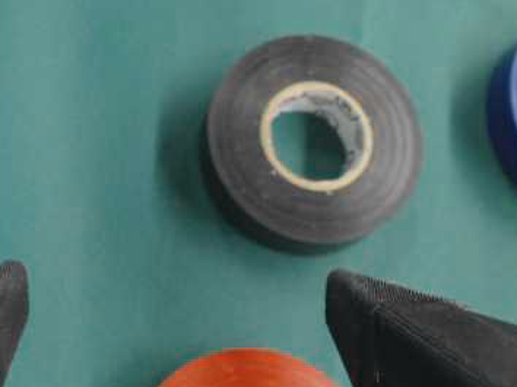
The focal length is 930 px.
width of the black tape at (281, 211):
6.9 cm
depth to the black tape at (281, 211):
28.4 cm
